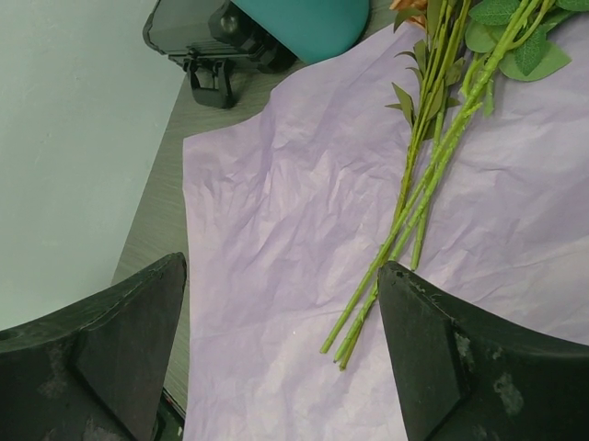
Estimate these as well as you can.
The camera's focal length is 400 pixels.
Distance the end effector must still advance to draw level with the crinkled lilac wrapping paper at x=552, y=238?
6.0 cm
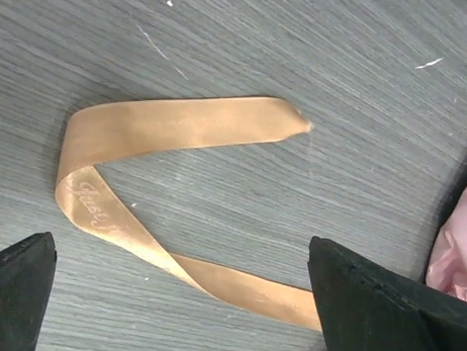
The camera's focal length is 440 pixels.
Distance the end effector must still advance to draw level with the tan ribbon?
7.7 cm
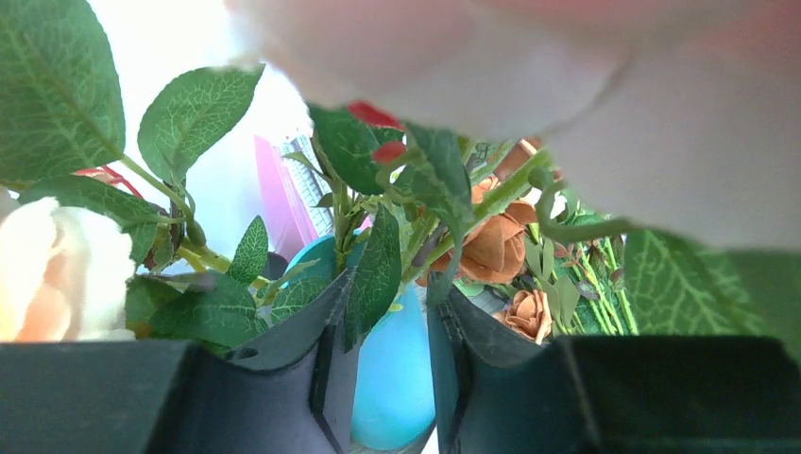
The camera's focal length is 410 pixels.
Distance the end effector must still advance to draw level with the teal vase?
1.1 cm
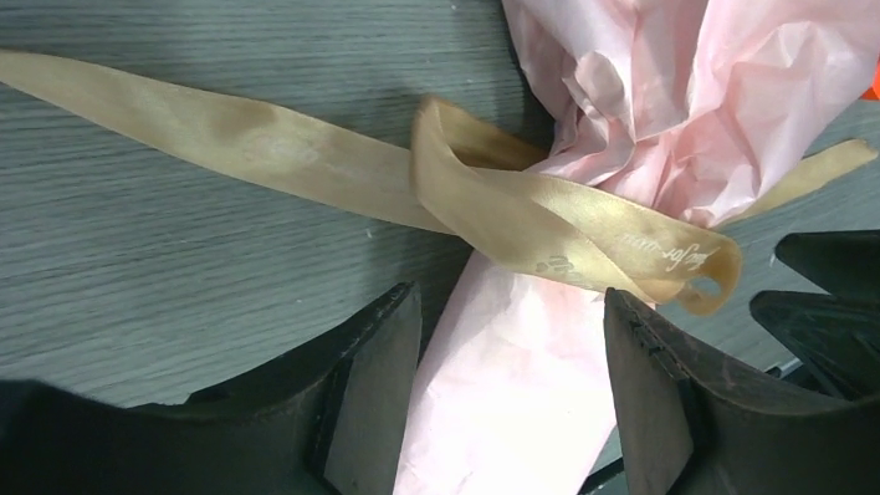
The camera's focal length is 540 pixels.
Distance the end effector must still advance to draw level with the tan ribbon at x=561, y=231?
2.4 cm
